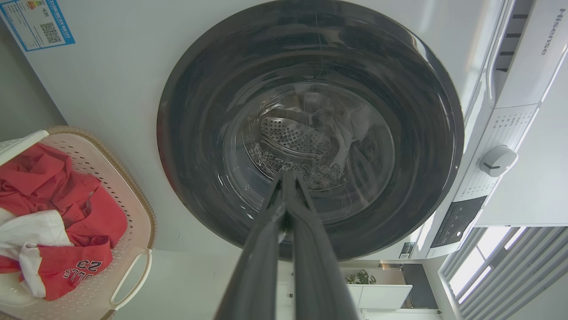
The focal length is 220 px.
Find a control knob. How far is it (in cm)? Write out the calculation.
Location: (498, 160)
Opposite edges: (485, 172), (510, 149)
Size in pixels = √((510 - 485)² + (172 - 149)²) = 34 px
Physical size ≈ 5.3 cm
Depth = focal length × physical size / size in pixels = 220 × 5.3 / 34 = 34.3 cm
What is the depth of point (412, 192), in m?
0.349
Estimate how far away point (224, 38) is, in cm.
26.1
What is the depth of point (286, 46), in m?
0.257
